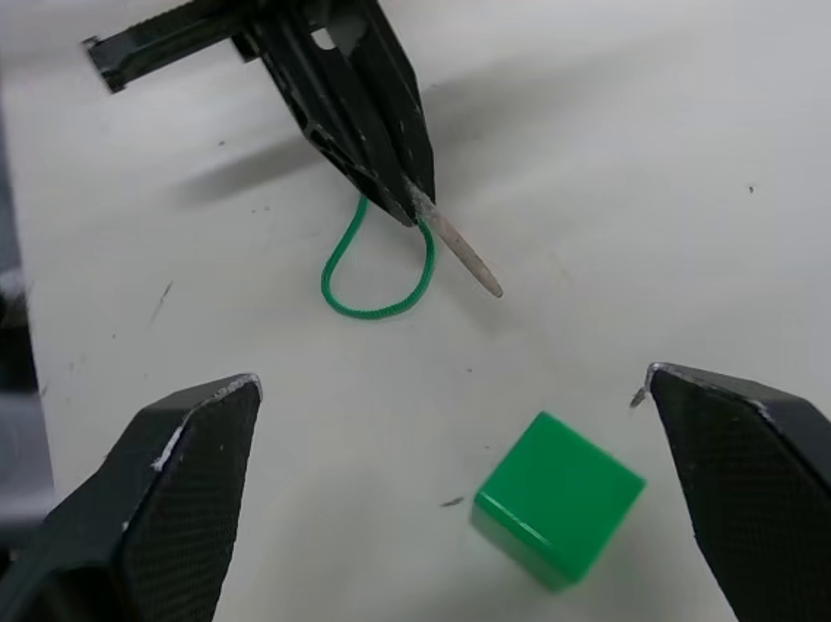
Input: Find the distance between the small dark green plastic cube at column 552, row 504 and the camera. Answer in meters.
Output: That's 0.118 m.
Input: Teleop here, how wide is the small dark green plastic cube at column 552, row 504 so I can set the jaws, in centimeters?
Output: About 2.6 cm, judging by the image.
